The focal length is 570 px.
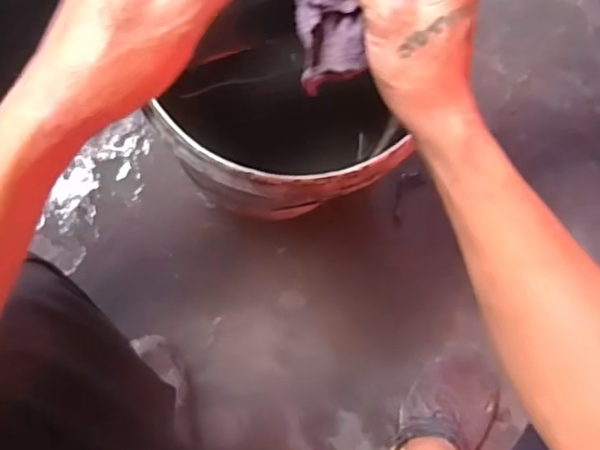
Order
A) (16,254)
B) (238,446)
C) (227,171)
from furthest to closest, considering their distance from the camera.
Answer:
(238,446) > (227,171) > (16,254)

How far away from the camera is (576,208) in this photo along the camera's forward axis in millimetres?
871

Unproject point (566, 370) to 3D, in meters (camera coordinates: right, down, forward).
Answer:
(0.151, 0.082, 0.351)

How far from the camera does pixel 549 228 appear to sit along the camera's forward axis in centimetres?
35.7

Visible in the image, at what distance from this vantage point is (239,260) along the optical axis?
0.810 metres

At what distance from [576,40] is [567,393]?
0.765m

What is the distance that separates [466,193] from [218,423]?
1.788ft

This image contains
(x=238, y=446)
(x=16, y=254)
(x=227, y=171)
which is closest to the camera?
(x=16, y=254)

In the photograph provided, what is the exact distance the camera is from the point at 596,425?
0.346 metres

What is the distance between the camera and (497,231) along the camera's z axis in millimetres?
354

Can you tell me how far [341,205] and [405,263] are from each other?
12.0 cm

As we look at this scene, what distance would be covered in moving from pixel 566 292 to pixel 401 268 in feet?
1.585

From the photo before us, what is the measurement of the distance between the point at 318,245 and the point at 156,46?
0.586m

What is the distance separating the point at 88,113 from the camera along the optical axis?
0.250 meters

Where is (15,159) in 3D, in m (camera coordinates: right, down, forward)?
(-0.126, -0.029, 0.237)

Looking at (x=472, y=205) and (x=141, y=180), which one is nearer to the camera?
(x=472, y=205)

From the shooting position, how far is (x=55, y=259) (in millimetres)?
797

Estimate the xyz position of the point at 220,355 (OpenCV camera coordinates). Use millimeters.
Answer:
(-113, 178, 791)

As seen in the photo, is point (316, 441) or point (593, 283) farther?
point (316, 441)

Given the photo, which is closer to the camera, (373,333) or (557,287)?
(557,287)

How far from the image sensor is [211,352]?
2.590 feet

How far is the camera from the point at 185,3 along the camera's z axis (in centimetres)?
25.9

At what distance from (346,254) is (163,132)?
403mm
